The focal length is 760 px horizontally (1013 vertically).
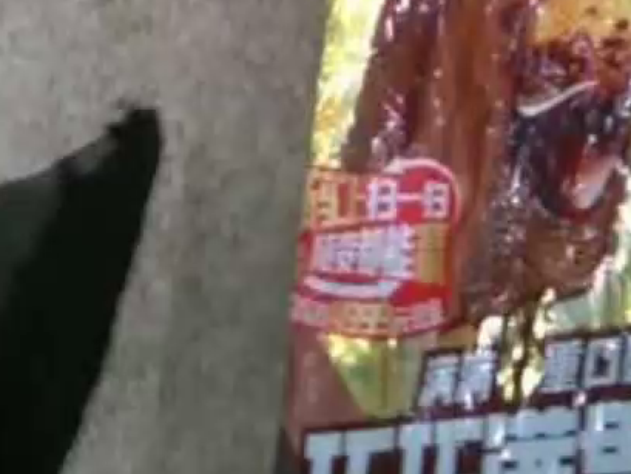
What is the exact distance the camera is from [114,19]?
14.1cm

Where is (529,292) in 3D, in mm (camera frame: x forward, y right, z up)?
(106, 31, -6)

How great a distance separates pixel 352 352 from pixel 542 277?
1.13 inches

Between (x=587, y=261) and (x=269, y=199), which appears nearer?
(x=587, y=261)

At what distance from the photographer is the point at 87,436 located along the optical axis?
136mm

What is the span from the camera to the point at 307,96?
0.13 m

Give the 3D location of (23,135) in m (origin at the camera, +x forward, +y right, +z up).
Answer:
(0.145, -0.054, 0.015)

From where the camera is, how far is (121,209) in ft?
0.35

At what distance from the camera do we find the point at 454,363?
10.8 centimetres

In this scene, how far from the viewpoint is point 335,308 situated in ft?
0.37

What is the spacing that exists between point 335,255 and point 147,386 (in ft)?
0.13

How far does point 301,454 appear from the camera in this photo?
11.2cm

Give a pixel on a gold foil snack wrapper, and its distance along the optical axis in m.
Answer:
[550,101], 0.107 m

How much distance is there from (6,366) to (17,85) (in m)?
0.07

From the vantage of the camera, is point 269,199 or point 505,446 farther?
point 269,199

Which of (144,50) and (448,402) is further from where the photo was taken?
(144,50)

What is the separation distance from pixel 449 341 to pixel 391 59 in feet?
0.11

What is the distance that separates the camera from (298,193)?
0.13m
